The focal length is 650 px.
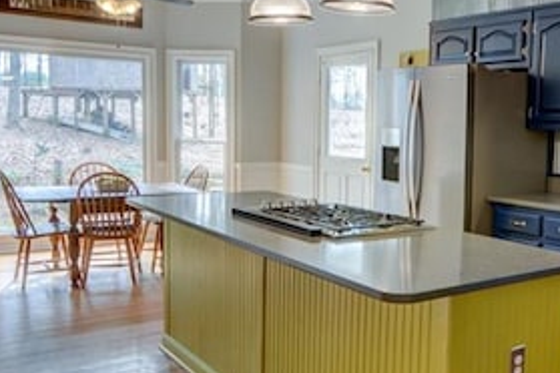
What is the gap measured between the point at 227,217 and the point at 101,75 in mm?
4450

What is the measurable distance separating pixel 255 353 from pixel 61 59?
488cm

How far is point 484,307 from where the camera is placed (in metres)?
1.89

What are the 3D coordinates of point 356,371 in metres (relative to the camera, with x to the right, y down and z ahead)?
(0.27, 0.65, 2.24)

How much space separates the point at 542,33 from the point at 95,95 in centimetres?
469

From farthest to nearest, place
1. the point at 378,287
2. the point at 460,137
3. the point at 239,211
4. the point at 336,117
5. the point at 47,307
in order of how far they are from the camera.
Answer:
the point at 336,117, the point at 47,307, the point at 460,137, the point at 239,211, the point at 378,287

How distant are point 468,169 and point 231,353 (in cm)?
176

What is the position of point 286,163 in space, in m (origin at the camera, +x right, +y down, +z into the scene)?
(0.10, -0.26, 7.28)

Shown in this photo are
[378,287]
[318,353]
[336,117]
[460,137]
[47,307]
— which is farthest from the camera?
[336,117]

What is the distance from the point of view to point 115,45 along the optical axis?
22.9 ft

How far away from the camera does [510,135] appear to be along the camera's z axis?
393 centimetres

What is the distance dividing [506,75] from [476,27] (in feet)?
2.11

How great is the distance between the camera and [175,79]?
7210mm

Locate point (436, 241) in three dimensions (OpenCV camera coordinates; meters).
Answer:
(0.61, 0.21, 2.44)

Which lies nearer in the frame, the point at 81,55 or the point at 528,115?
the point at 528,115

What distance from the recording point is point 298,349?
2579 millimetres

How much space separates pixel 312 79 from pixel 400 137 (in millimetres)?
2672

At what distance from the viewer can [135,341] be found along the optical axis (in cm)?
407

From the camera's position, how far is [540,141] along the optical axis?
13.5 feet

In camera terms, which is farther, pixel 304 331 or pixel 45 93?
pixel 45 93

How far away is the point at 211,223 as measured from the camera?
9.52 ft

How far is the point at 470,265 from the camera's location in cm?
200
